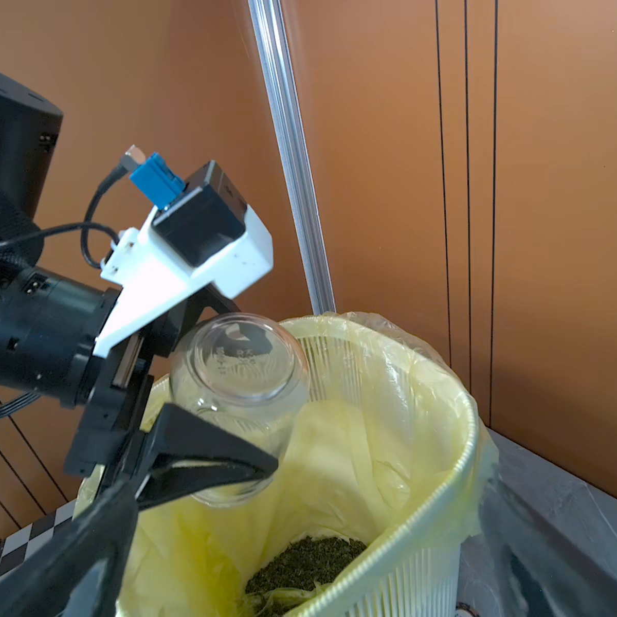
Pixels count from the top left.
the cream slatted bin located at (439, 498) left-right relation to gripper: right
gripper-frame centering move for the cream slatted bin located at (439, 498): 7.1 centimeters to the right, 8.5 centimeters down
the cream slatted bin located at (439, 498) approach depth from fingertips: 6.1 centimeters
